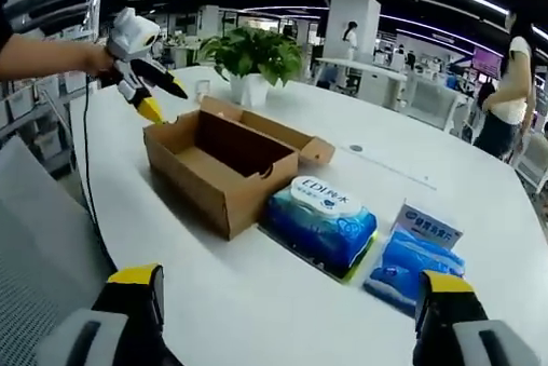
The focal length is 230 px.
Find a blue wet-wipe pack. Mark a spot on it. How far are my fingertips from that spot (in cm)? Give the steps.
Where the fingertips would meet: at (308, 258), depth ≈ 12.8 cm
Blue wet-wipe pack: at (322, 224), depth ≈ 28.3 cm
Ahead = object depth - fingertip depth = 28.3 - 12.8 = 15.5 cm
Right of the fingertips ≈ 3.0 cm
Down from the fingertips ≈ 2.0 cm
Straight-line distance = sqrt(ahead^2 + right^2 + down^2) = sqrt(15.5^2 + 3.0^2 + 2.0^2) = 15.9 cm
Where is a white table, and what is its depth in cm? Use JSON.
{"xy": [259, 319], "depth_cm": 21.5}
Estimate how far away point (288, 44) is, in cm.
73.6
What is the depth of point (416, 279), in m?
0.221
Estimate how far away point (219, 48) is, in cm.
70.4
